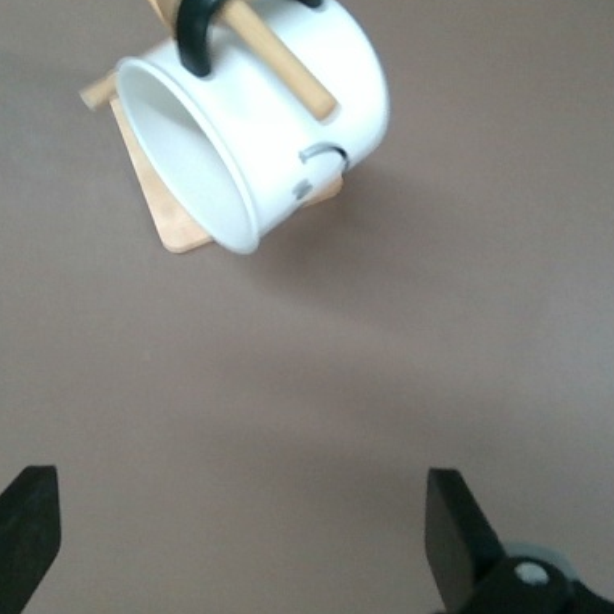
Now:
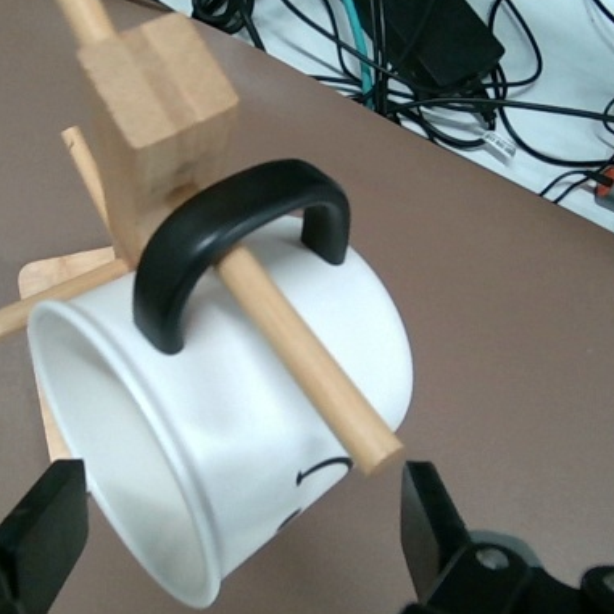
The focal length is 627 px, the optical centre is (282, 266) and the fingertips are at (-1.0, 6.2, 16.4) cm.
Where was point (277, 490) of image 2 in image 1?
[288, 164]
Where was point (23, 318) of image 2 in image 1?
[111, 88]
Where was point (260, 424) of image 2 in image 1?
[269, 120]
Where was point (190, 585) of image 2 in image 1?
[240, 235]
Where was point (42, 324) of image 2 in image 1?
[126, 83]
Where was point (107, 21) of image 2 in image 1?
out of view
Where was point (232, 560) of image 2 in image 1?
[264, 212]
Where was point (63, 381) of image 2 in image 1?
[148, 128]
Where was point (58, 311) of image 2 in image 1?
[133, 64]
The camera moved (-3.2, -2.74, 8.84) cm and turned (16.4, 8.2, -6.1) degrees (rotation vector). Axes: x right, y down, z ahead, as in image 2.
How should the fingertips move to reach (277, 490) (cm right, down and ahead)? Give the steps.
Same point in image 1: (288, 164)
Lens distortion: small
Corrected for the turn = (288, 164) rotated by (-16.4, -8.2, 6.1) degrees = (199, 341)
Parallax in y = 341 - 490 = -149 px
Pixels from centre = 341 - 266 = 75 px
Depth = (focal length · move down - pixels from centre · move ahead) / parallax = (627 · (-2.74) - 75 · 8.84) / (-149) = (-1717.98 - 663) / (-149) = -2380.98 / (-149) = 16.0 cm
Right of the camera = (x - centre x) · depth / focal length = (277 - 282) · 16.0 / 627 = -0.1 cm
Down from the camera = (y - centre y) · depth / focal length = (490 - 266) · 16.0 / 627 = 5.7 cm
From the fingertips = (right, down, depth) - fingertips = (-0.1, 5.7, 16.0) - (-1.0, 6.2, 16.4) = (0.9, -0.5, -0.4) cm
Between the fingers? yes
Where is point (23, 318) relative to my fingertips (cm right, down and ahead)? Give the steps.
Same point in image 1: (111, 88)
Lens distortion: small
Corrected for the turn = (111, 88) rotated by (-16.4, -8.2, 6.1) degrees = (30, 246)
Parallax in y = 246 - 318 = -72 px
Pixels from centre = 246 - 266 = -20 px
Depth = (focal length · move down - pixels from centre · move ahead) / parallax = (627 · (-2.74) - (-20) · 8.84) / (-72) = (-1717.98 - (-176.8)) / (-72) = -1541.18 / (-72) = 21.4 cm
Right of the camera = (x - centre x) · depth / focal length = (23 - 282) · 21.4 / 627 = -8.8 cm
Down from the camera = (y - centre y) · depth / focal length = (318 - 266) · 21.4 / 627 = 1.8 cm
From the fingertips = (right, down, depth) - fingertips = (-8.8, 1.8, 21.4) - (-1.0, 6.2, 16.4) = (-7.8, -4.4, 5.0) cm
Between the fingers? no
